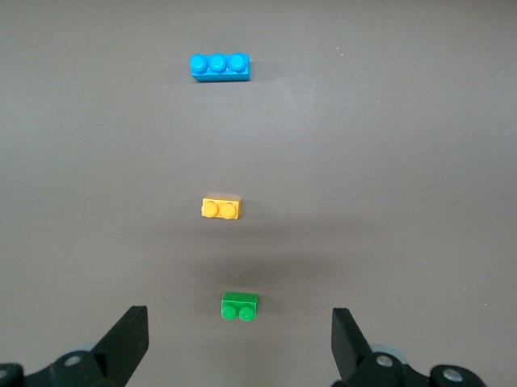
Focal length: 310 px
Q1. In a Cartesian frame with y pointing up over the image, would subtracting the y of the yellow block at column 216, row 207 from the y of the green brick at column 236, row 304 give a positive or negative number?
A1. negative

Q2. If you rotated this photo by 180 degrees, would the green brick at column 236, row 304 be the lower of the two, compared with the blue three-stud brick at column 218, row 68?
A2. no

Q3. Reading the picture as a north-up map, is the blue three-stud brick at column 218, row 68 further south than the yellow block at column 216, row 207?
A3. no

